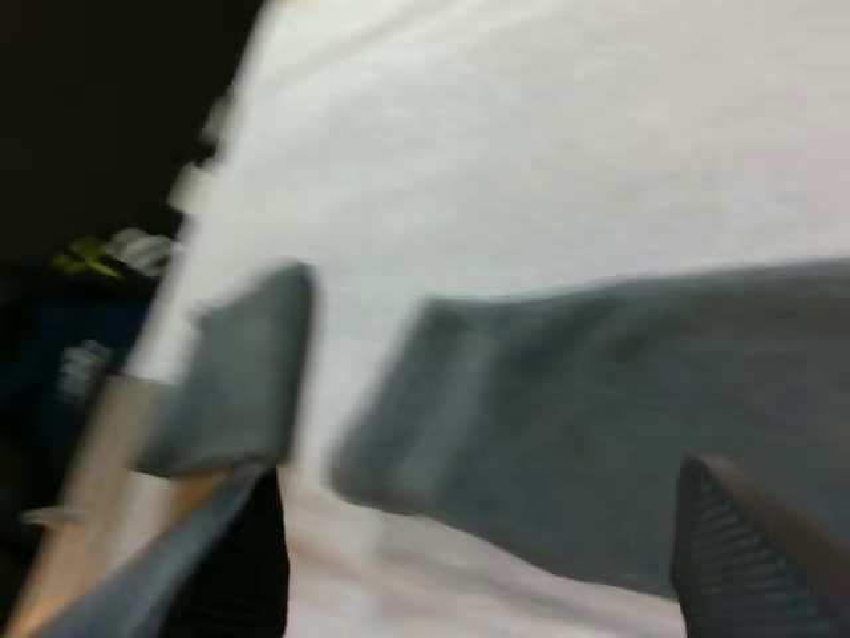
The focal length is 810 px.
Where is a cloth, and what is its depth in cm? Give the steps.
Location: (533, 424)
Edge pixels: (583, 291), (612, 583)
Size in pixels = sqrt((612 - 583)^2 + (583 - 291)^2) = 293 px
Actual size ≈ 14.7 cm
Depth = focal length * actual size / size in pixels = 810 * 14.7 / 293 = 40.6 cm
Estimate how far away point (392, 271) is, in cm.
54.6
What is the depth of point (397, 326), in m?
0.52
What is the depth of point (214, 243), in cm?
75.5
